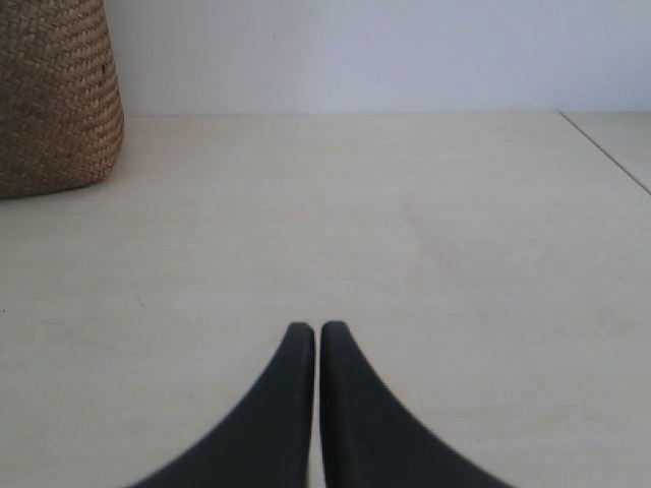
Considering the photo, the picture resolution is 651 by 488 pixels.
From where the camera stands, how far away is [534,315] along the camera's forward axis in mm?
362

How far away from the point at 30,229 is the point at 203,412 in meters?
0.259

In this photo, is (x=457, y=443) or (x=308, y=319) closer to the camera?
(x=457, y=443)

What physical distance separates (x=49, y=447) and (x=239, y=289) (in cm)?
15.4

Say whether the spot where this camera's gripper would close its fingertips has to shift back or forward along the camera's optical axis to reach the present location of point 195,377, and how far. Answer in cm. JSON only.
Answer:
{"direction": "forward", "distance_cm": 19.8}

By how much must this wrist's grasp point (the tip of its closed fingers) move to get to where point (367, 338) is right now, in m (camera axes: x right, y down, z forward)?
(0.031, 0.049, 0.224)

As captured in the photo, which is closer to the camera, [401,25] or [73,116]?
[73,116]

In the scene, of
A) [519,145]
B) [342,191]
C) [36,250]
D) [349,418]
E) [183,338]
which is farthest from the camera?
[519,145]

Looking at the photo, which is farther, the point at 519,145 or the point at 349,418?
the point at 519,145

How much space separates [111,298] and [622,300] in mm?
378

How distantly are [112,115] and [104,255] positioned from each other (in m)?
0.166

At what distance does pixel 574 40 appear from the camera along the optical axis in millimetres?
605

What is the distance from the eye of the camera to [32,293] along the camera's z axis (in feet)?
1.242

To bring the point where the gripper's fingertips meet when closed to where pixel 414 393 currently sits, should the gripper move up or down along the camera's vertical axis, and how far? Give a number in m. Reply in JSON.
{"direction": "down", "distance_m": 0.074}

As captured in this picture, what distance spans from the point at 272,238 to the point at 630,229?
0.314m

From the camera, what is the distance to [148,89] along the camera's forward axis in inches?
24.71

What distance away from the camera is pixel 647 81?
0.640 meters

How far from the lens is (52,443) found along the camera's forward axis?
0.924ft

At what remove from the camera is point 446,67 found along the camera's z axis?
0.621 metres

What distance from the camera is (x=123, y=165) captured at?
1.774 feet

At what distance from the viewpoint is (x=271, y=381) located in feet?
0.285

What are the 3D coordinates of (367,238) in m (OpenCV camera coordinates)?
(0.038, 0.015, 0.436)

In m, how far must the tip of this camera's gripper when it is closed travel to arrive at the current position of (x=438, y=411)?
0.207

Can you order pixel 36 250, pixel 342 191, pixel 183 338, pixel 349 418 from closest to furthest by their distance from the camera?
pixel 349 418 < pixel 183 338 < pixel 36 250 < pixel 342 191

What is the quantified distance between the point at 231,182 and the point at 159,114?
0.203 m

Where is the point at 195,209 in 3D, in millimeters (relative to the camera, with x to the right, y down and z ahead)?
(-120, -10, 472)

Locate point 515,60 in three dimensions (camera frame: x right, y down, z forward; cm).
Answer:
(23.4, -19.7, 61.9)
